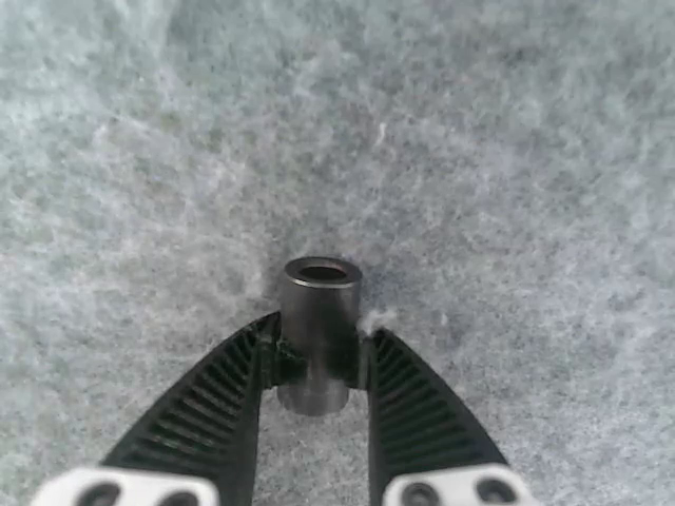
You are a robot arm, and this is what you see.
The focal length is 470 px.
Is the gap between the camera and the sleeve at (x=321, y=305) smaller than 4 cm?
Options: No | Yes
No

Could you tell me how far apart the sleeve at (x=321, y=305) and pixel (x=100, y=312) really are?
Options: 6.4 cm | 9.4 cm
6.4 cm

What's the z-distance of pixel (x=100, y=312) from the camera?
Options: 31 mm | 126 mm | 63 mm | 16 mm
126 mm

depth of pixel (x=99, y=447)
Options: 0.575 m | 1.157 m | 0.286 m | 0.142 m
0.142 m

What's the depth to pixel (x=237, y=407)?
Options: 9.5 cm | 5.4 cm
9.5 cm

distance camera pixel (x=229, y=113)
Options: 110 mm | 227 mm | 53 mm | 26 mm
110 mm

